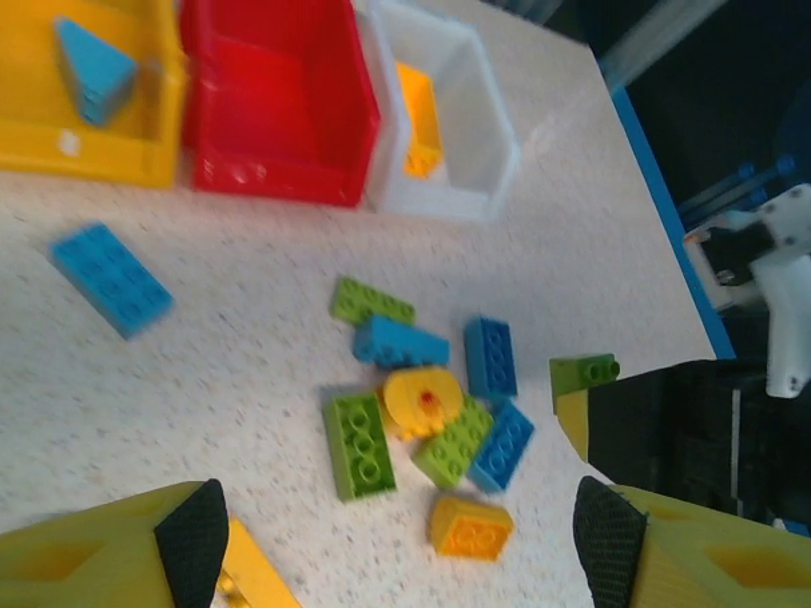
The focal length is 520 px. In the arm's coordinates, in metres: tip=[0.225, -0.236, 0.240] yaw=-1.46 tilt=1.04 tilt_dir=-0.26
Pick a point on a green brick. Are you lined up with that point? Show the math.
Green brick: at (352, 417)
Spot straight below the gripper: (173, 552)
Offset right in the image ≈ 0.090 m
Offset up in the image ≈ 0.082 m
Image right, in the arm's axes = (cos(yaw), sin(yaw)) = (cos(-1.46), sin(-1.46)) = (0.111, -0.994)
Image up, in the arm's axes = (-sin(yaw), cos(yaw)) = (0.994, 0.111)
Move = offset right * image right + offset up * image up = 0.090 * (0.111, -0.994) + 0.082 * (0.994, 0.111) = (0.091, -0.080) m
New position = tip + move = (0.225, -0.236) + (0.091, -0.080) = (0.316, -0.316) m
Distance to move = sqrt(0.091^2 + (-0.080)^2) = 0.121 m
Lined up (within 0.02 m)? 0.121 >= 0.02, so no
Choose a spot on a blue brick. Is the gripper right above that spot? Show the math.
Blue brick: at (91, 257)
Spot straight below the gripper: (173, 552)
Offset right in the image ≈ -0.075 m
Offset up in the image ≈ 0.149 m
Image right, in the arm's axes = (cos(yaw), sin(yaw)) = (cos(-1.46), sin(-1.46)) = (0.111, -0.994)
Image up, in the arm's axes = (-sin(yaw), cos(yaw)) = (0.994, 0.111)
Move = offset right * image right + offset up * image up = -0.075 * (0.111, -0.994) + 0.149 * (0.994, 0.111) = (0.140, 0.091) m
New position = tip + move = (0.225, -0.236) + (0.140, 0.091) = (0.365, -0.145) m
Distance to move = sqrt(0.140^2 + 0.091^2) = 0.167 m
Lined up (within 0.02 m)? 0.167 >= 0.02, so no
